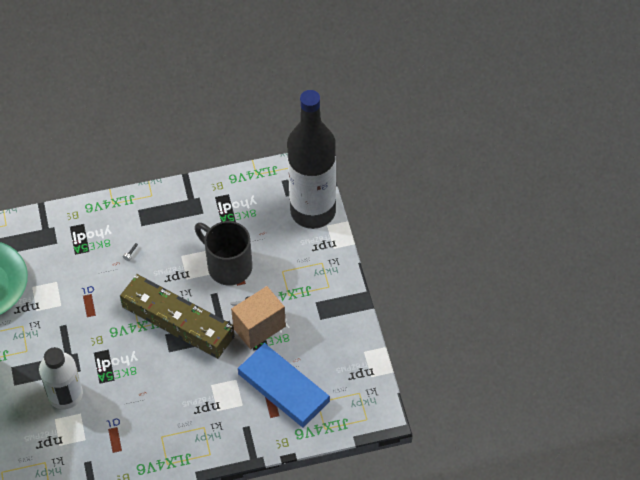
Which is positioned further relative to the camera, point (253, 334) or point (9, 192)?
point (9, 192)

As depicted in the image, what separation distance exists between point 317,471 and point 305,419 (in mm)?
948

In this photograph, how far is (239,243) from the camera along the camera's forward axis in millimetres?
2666

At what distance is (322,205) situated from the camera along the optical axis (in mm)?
2655

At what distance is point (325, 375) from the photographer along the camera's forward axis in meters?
2.558

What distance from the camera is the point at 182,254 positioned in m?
2.682

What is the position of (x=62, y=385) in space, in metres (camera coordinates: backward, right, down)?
(-2.468, -0.386, 0.218)

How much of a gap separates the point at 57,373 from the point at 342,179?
147.7 centimetres

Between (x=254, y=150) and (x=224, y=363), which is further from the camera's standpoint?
(x=254, y=150)

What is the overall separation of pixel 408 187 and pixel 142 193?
1.170 metres

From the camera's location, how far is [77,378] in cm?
249.5

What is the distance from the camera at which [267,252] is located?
8.800 feet

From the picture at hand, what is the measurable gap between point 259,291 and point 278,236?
16.0 centimetres

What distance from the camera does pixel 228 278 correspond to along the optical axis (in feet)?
8.630

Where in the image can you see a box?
[177, 316]

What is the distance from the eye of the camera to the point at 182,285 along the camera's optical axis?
8.694 ft

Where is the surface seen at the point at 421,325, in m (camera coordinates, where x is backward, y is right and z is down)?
(-3.605, 0.222, 0.187)

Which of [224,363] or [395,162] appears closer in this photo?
[224,363]
